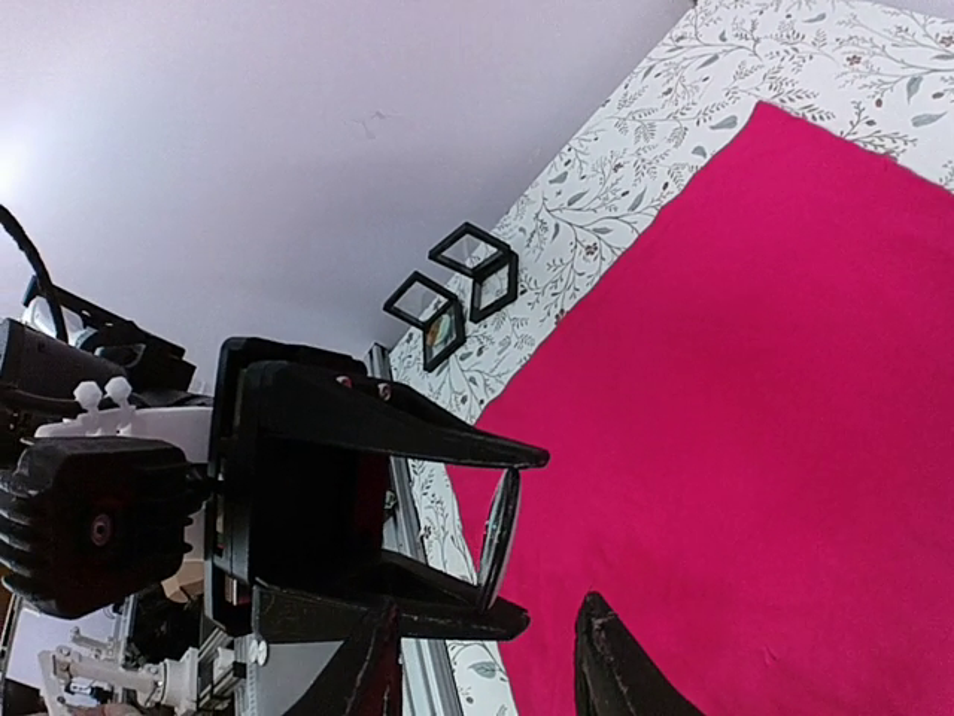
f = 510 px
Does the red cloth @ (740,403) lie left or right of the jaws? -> Right
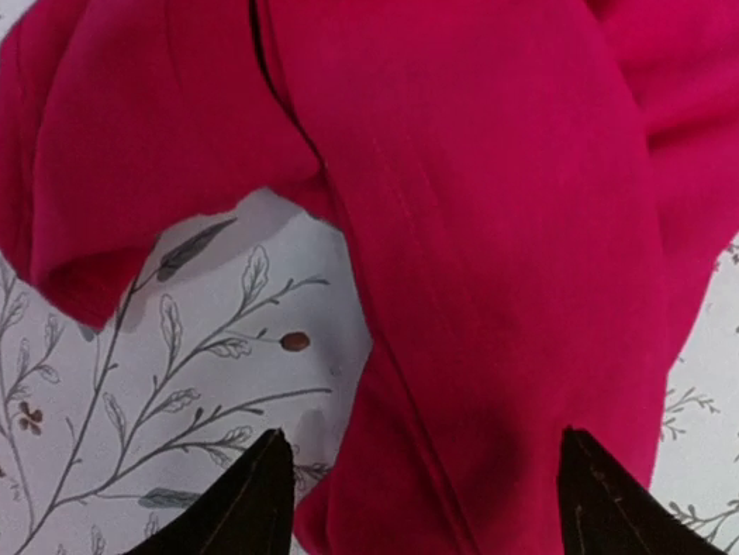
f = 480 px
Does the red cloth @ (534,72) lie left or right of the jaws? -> Right
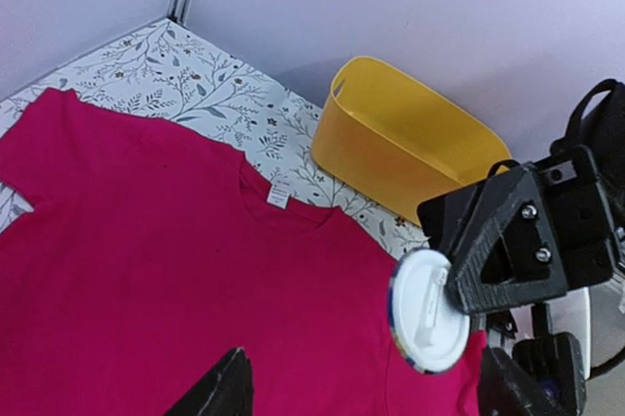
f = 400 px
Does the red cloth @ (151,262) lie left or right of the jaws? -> Left
